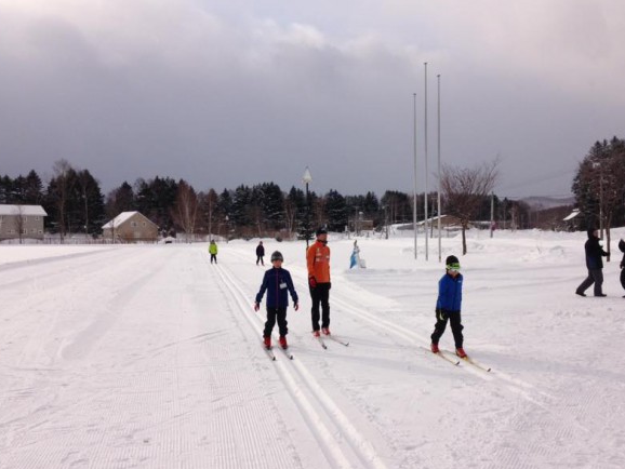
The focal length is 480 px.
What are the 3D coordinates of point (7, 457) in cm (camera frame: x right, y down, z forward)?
(-231, 169, 366)

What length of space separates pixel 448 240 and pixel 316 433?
4081 cm

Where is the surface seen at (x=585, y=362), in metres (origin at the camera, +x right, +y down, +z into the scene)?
(3.57, 1.68, 6.05)

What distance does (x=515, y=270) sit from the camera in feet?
65.2

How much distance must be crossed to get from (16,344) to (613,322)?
1024 cm

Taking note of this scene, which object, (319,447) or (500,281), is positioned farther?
(500,281)

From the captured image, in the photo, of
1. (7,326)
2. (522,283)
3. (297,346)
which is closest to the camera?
(297,346)

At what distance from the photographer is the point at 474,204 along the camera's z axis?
1370 inches

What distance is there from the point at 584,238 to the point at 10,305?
52388 millimetres

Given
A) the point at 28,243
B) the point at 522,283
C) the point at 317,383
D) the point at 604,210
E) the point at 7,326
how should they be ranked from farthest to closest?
the point at 28,243, the point at 604,210, the point at 522,283, the point at 7,326, the point at 317,383

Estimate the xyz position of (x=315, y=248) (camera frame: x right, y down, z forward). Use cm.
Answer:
(5, 23, 792)

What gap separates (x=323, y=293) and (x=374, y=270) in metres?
11.8

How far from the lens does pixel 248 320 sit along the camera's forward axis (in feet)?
30.9

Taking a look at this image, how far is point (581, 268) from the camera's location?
780 inches

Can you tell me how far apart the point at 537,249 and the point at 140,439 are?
1066 inches

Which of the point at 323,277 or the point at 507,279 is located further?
the point at 507,279

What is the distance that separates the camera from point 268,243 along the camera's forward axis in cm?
6833

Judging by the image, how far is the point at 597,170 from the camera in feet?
89.2

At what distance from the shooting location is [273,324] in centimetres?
706

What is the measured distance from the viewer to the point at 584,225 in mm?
65550

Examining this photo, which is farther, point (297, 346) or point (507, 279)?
point (507, 279)

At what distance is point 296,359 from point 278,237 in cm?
7392

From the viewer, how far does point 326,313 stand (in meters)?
7.94
